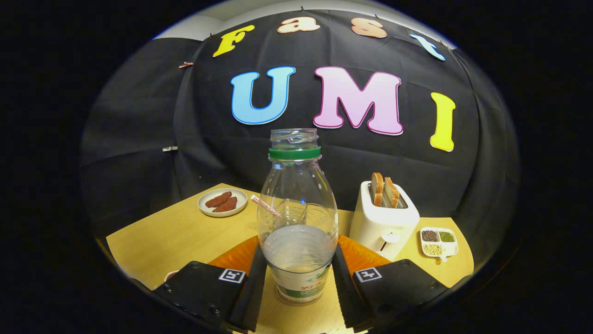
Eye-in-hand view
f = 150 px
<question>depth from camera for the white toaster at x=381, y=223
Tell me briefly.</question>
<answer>8.7 inches or so.</answer>
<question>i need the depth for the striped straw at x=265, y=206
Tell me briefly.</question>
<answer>I'd estimate 3.6 inches.</answer>
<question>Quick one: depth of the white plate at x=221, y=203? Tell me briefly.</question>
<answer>20.3 inches.</answer>
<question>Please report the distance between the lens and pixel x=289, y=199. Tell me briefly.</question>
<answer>Maybe 3.4 inches.</answer>
